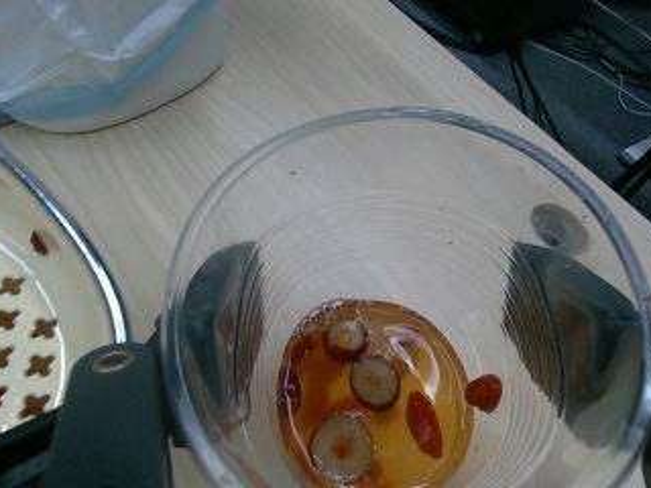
the point at (446, 80) camera range (centimetres) = 42.2
camera-to-point at (475, 23) distance (centimetres) = 163.2
the point at (399, 74) depth value (centimetres) = 41.4
depth reading for the point at (70, 234) (centimetres) = 12.4
